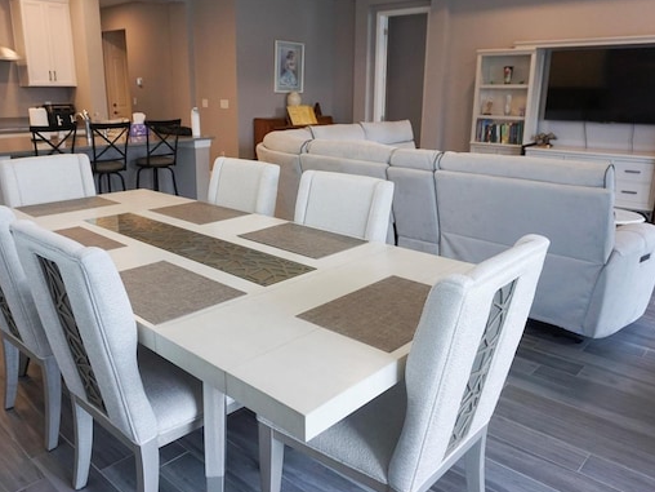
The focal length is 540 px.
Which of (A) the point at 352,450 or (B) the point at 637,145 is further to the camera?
(B) the point at 637,145

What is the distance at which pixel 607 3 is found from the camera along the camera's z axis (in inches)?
236

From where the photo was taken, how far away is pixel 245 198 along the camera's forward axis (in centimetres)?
279

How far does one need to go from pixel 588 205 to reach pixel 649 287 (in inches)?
31.5

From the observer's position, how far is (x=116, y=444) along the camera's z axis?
2.04m

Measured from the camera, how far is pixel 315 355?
1219mm

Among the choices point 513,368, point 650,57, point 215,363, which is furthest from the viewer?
point 650,57

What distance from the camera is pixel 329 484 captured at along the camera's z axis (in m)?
1.87

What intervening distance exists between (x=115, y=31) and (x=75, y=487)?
9.05 metres

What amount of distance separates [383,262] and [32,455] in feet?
4.92

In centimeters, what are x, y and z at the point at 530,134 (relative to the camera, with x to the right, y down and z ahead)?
(243, -133, 653)

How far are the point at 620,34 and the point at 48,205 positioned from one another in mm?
6055

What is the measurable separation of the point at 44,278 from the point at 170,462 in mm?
919

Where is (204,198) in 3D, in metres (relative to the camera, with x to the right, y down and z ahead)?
(-1.27, -0.49, 5.48)

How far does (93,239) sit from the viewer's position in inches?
81.2

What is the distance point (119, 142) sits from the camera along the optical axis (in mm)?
4838

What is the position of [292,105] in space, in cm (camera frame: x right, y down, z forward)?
(-52, -205, 782)

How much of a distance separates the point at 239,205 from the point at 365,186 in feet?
2.73

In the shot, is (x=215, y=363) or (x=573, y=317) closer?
(x=215, y=363)

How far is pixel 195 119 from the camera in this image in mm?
5273

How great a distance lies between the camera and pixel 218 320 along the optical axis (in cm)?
139

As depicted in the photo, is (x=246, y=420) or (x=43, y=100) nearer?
(x=246, y=420)

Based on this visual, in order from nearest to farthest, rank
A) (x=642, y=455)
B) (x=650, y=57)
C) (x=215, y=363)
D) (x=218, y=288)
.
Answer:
(x=215, y=363)
(x=218, y=288)
(x=642, y=455)
(x=650, y=57)
